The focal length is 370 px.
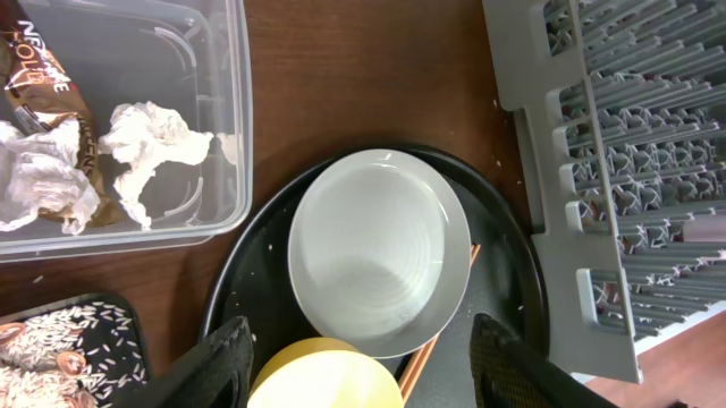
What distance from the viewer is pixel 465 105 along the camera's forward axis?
0.42 meters

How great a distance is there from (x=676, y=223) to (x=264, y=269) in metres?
0.61

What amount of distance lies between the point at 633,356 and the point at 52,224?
474 millimetres

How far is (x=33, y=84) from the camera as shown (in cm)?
23.1

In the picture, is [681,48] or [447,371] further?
[681,48]

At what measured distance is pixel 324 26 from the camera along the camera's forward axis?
357 millimetres

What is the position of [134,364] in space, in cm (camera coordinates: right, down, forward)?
(-16.3, 11.3, 25.9)

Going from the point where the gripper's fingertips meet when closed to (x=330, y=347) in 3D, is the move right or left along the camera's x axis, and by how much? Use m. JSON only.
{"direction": "left", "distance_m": 0.023}

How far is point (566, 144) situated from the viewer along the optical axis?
396mm

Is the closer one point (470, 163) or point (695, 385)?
point (470, 163)

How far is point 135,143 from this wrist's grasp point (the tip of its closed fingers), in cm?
21.8

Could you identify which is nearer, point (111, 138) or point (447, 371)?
point (111, 138)

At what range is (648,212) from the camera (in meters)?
0.52

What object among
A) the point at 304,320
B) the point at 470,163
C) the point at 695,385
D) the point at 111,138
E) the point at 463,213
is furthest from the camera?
the point at 695,385

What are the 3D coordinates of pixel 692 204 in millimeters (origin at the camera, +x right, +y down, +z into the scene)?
(488, 0, 541)

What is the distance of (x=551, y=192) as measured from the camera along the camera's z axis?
0.41m

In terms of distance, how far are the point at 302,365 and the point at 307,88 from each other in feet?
0.78

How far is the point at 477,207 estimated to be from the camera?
40.9 cm

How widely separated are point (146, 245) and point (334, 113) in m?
0.19

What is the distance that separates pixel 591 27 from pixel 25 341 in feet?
1.88

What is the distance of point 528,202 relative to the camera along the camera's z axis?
44.6 cm

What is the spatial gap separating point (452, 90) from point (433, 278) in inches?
8.33

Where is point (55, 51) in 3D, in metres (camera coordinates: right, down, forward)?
(-0.219, -0.109, 0.258)

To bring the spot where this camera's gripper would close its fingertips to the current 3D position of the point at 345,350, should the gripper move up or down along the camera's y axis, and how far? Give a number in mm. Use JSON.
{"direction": "down", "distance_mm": 70}

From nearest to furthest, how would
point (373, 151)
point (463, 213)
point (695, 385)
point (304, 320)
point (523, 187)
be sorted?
point (304, 320)
point (373, 151)
point (463, 213)
point (523, 187)
point (695, 385)

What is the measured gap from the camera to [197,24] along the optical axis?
0.965ft

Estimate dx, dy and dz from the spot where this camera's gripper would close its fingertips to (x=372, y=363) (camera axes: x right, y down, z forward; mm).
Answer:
(7, 80, 169)
